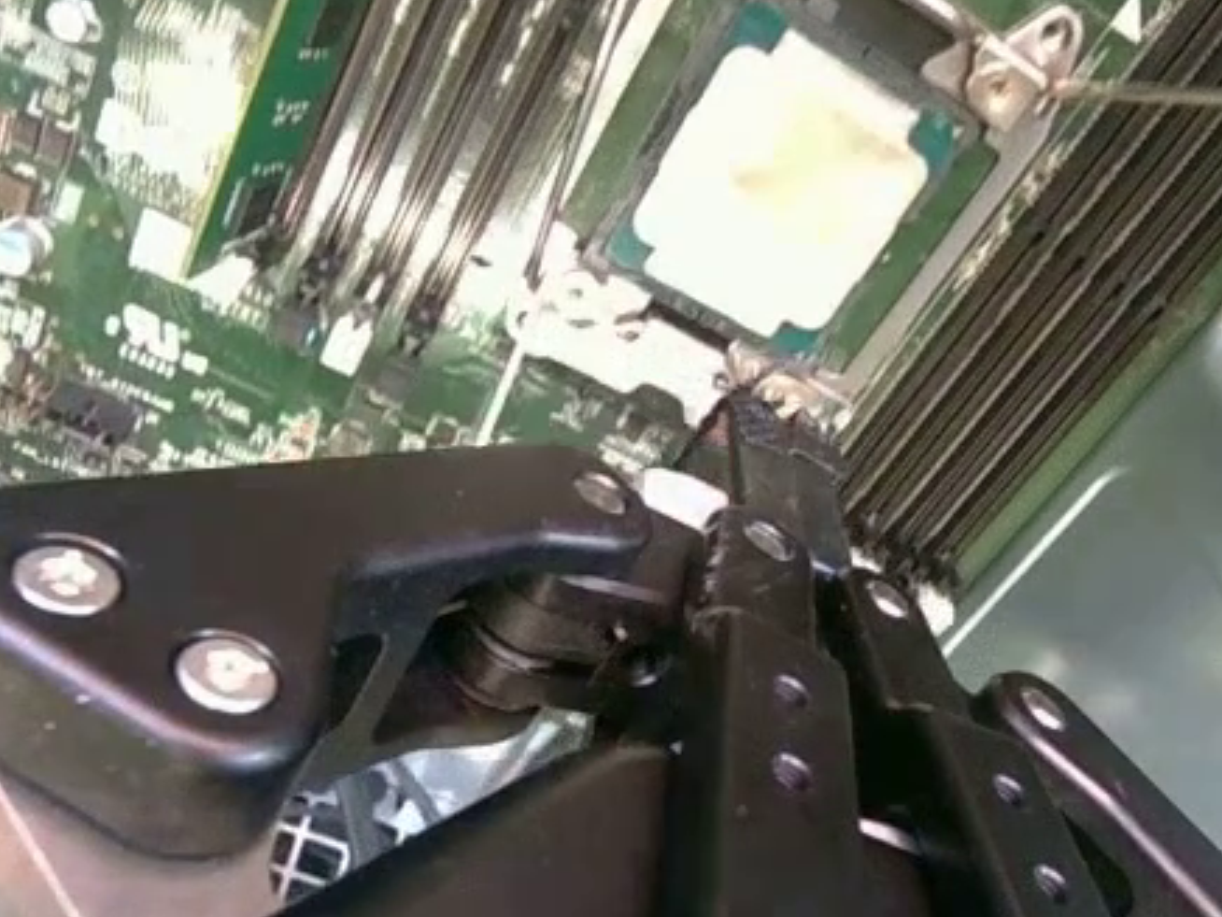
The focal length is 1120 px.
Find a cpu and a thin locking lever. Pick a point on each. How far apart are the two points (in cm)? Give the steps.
Cpu: pixel (780, 186), depth ≈ 19.9 cm
Thin locking lever: pixel (1217, 99), depth ≈ 19.6 cm
Gap across the image ≈ 7.9 cm
Depth gap = 19.9 - 19.6 = 0.3 cm
Distance = √(gap across the image² + depth gap²) = √(7.9² + 0.3²) = 7.9 cm
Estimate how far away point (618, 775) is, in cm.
8.3
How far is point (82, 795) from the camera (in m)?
0.066
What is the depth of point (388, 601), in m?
0.091
